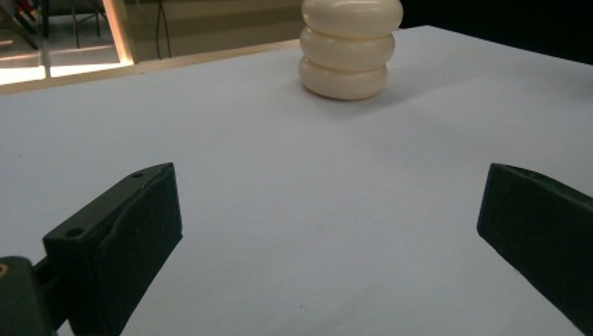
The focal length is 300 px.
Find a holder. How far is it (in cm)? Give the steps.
Position in the image: (350, 48)
Opposite edges: (302, 50), (393, 50)
Size in pixels = 393 − 302 = 91 px
Real size ≈ 9.4 cm
Depth = focal length × real size ÷ size in pixels = 300 × 9.4 ÷ 91 = 31.0 cm
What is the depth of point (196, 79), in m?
0.366
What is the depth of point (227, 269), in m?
0.161
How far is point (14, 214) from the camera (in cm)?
18.0
